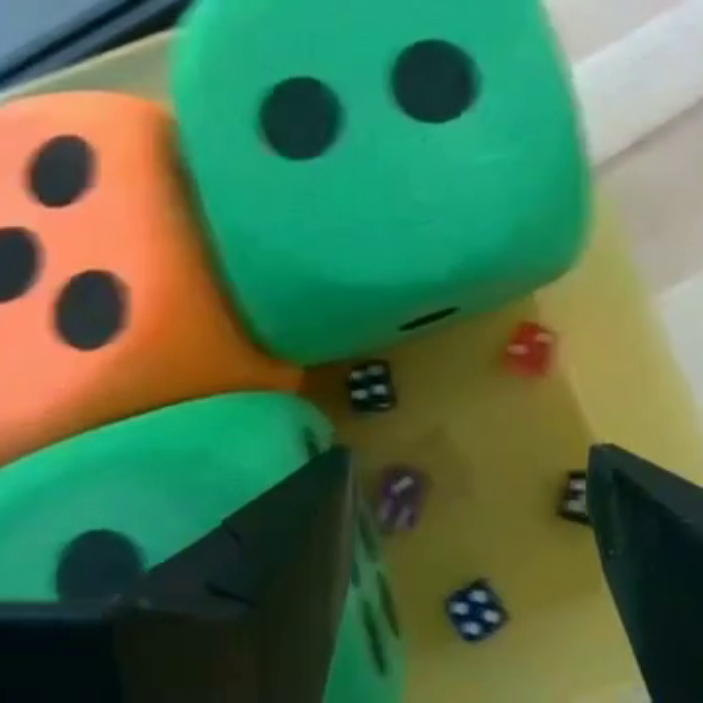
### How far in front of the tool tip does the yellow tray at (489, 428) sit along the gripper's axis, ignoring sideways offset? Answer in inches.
about 3.2 in

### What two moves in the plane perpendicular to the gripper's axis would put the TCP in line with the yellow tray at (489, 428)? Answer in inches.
right: 0.4 in, down: 1.3 in

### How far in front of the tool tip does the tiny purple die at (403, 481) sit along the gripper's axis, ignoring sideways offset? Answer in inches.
about 2.9 in

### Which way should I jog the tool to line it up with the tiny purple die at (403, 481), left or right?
left

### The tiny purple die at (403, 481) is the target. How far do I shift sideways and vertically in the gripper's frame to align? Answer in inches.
left: 0.6 in, down: 1.9 in

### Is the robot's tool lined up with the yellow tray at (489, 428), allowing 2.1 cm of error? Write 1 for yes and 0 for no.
0

